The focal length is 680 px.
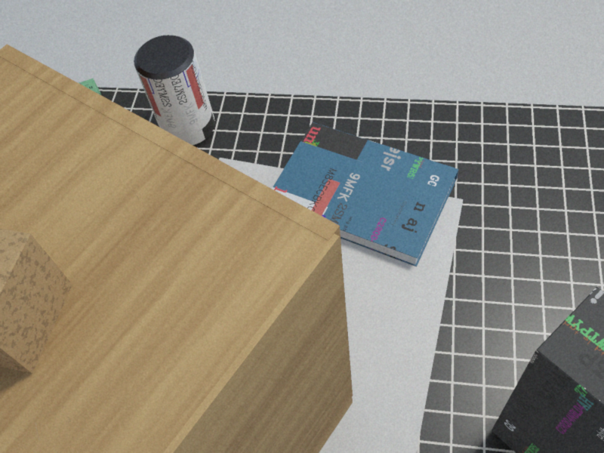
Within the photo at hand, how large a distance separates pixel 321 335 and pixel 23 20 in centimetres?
217.3

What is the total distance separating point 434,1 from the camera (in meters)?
2.12

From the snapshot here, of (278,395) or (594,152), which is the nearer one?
(278,395)

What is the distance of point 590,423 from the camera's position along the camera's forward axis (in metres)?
0.45

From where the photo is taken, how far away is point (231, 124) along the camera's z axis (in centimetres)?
82.5

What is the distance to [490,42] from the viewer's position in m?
2.00

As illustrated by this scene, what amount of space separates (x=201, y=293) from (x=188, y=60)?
41.9cm

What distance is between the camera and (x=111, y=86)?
2049mm

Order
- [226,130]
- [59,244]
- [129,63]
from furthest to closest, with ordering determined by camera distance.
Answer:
1. [129,63]
2. [226,130]
3. [59,244]

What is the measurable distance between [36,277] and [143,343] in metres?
0.06

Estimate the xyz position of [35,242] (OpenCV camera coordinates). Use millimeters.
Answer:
(-131, 8, 332)

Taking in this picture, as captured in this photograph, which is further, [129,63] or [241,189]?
[129,63]

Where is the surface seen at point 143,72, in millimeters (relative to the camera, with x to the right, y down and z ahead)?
(-168, -164, 715)

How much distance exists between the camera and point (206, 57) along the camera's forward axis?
2078 mm

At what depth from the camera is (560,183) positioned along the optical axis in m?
0.74

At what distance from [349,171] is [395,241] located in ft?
0.34

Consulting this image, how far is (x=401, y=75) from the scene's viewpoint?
77.44 inches
